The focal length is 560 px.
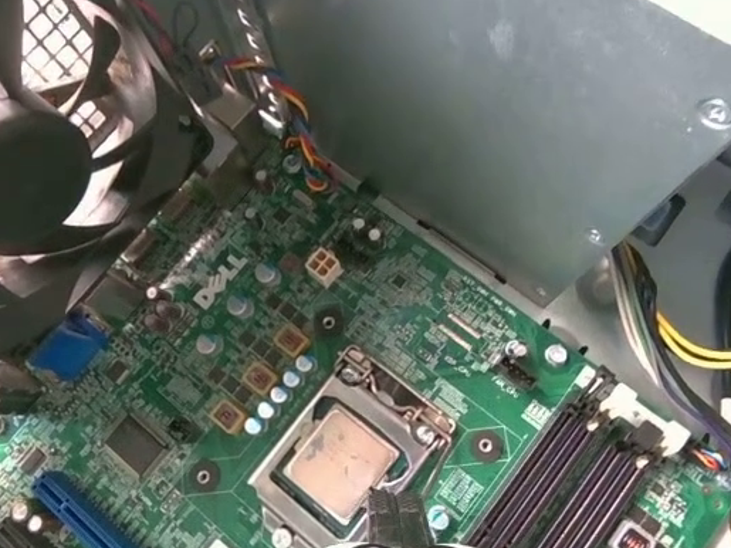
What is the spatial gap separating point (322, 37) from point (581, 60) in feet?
0.281

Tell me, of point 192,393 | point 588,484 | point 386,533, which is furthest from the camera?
point 192,393

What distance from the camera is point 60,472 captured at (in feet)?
0.690

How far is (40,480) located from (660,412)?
0.231m

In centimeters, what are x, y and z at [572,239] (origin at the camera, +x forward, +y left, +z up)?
(16.4, -6.0, 1.0)

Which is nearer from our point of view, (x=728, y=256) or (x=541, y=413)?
(x=541, y=413)

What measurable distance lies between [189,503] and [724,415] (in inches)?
7.88

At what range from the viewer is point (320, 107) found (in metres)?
0.211

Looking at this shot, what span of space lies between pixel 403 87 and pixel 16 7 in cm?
9.4

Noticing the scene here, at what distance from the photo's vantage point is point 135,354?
0.221 m

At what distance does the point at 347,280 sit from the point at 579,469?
11.1 cm

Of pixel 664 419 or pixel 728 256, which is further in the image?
pixel 728 256

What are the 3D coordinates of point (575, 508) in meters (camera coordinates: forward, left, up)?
(0.191, -0.073, -0.082)

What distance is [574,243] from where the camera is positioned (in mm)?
166

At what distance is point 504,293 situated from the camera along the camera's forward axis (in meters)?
0.228

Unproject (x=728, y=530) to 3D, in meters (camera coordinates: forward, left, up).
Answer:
(0.193, -0.129, -0.091)

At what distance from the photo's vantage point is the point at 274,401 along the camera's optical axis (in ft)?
0.676

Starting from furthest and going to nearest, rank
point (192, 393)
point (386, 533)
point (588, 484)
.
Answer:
point (192, 393) → point (588, 484) → point (386, 533)

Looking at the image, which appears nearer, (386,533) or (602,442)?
(386,533)

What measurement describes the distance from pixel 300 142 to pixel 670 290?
162mm

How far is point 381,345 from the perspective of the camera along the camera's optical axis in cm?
21.7

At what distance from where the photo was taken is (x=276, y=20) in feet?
0.585

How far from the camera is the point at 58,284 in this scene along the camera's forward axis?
0.172 meters
